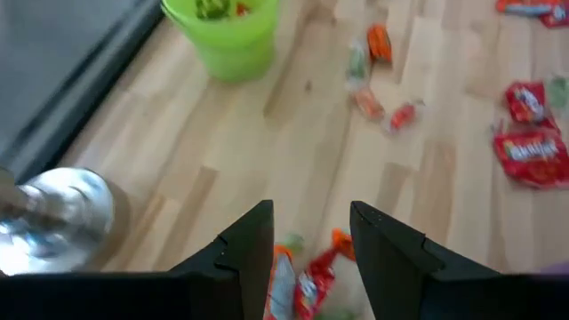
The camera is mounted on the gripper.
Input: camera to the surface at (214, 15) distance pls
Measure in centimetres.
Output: 44.1
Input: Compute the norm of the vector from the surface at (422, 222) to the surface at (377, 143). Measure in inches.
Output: 4.4
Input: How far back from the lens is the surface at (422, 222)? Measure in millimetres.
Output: 334
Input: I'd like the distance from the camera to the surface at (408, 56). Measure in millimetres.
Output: 438
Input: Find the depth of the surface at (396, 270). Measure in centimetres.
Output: 7.1
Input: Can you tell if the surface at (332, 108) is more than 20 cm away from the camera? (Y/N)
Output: Y
